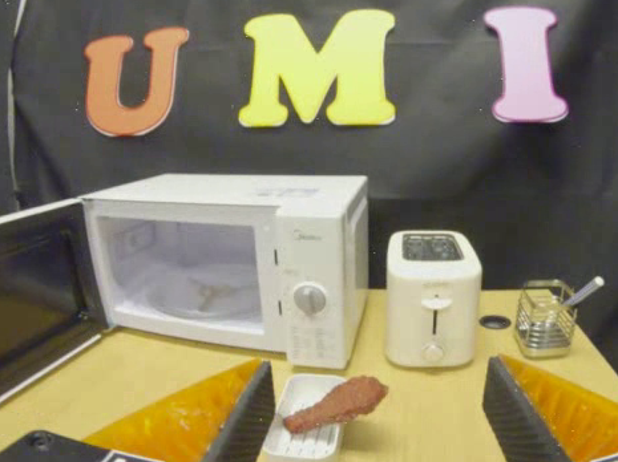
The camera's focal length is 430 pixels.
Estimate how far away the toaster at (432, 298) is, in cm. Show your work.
Actual size ≈ 12.4 cm
Endpoints: (388, 298), (478, 299)
Size in the image = √((478 − 388)² + (299 − 298)²) = 90 px
Depth = focal length × actual size ÷ size in the image = 430 × 12.4 ÷ 90 = 59.2 cm
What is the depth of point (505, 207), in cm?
92.8
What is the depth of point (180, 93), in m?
0.981
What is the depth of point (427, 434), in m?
0.415
